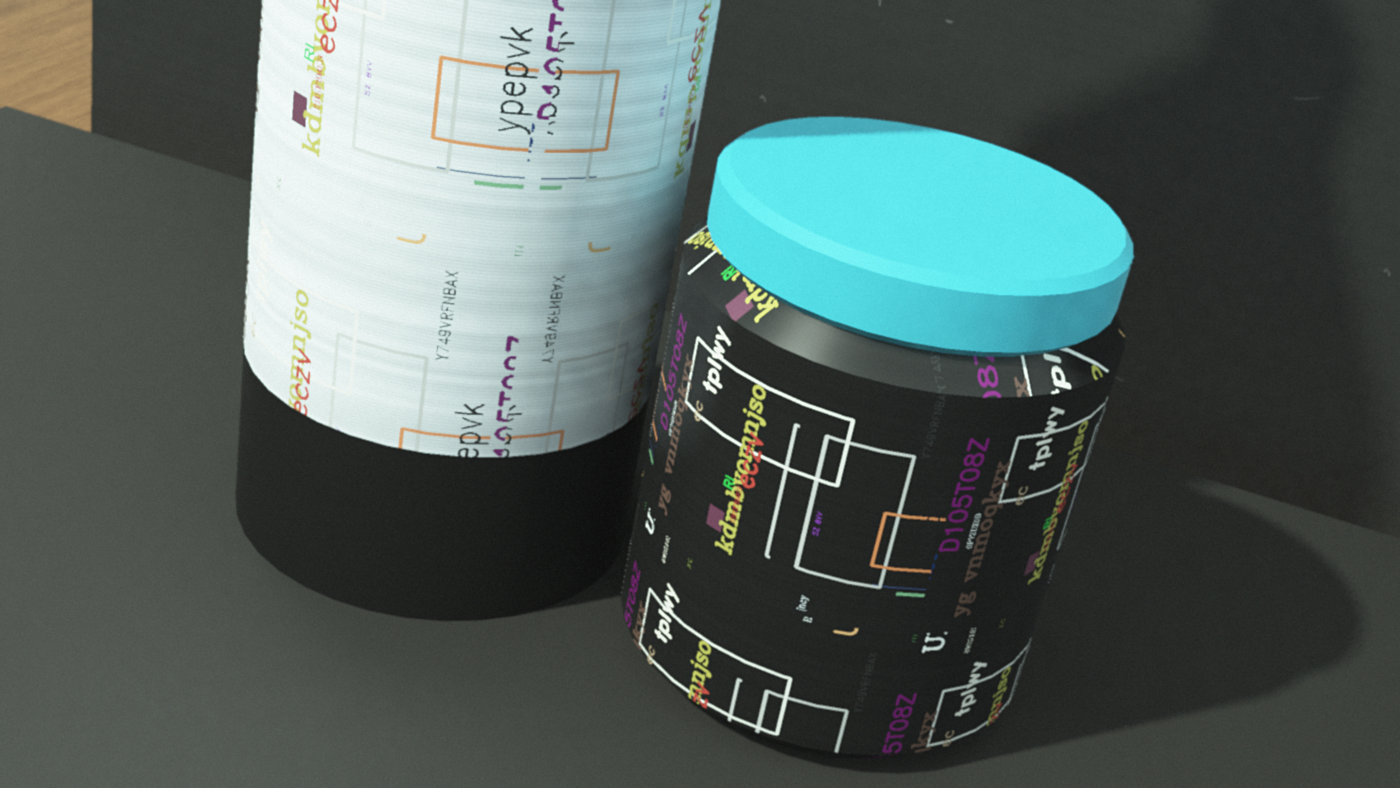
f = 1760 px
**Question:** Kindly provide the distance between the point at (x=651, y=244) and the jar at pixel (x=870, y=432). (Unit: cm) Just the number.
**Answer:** 6.7

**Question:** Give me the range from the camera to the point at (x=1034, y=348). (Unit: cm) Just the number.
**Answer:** 30.8

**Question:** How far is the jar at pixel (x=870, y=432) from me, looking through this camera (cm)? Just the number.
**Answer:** 30.8

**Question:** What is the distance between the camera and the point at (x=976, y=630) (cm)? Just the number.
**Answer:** 33.4

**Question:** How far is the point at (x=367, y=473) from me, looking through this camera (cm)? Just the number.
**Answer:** 34.9

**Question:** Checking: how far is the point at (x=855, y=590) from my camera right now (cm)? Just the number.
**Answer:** 32.2

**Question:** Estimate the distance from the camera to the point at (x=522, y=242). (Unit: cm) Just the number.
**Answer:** 32.7

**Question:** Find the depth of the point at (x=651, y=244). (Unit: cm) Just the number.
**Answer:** 34.8

